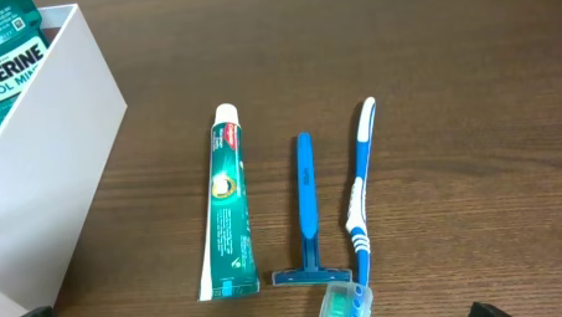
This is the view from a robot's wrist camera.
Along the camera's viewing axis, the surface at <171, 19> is 17 inches out.
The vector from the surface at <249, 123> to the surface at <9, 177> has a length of 7 inches.
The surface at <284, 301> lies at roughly 9 inches from the camera.
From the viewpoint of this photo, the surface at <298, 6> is 17 inches away.
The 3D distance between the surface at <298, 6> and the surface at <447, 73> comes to 7 inches.
